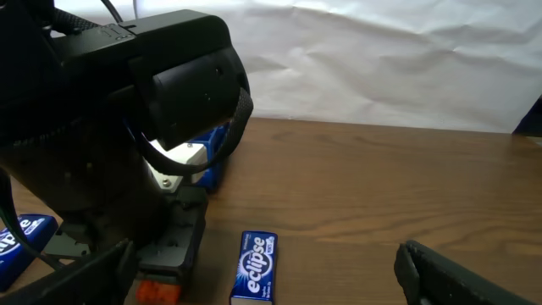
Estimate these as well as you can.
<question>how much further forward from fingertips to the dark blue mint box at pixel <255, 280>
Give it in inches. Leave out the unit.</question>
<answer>3.7</answer>
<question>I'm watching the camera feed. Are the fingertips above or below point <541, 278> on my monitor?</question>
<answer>above</answer>
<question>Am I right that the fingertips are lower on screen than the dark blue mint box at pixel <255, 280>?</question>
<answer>no</answer>
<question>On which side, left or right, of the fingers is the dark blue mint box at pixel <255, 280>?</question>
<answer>left</answer>
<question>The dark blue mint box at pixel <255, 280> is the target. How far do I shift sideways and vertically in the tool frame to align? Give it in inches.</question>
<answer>0.6 left, then 5.7 down</answer>
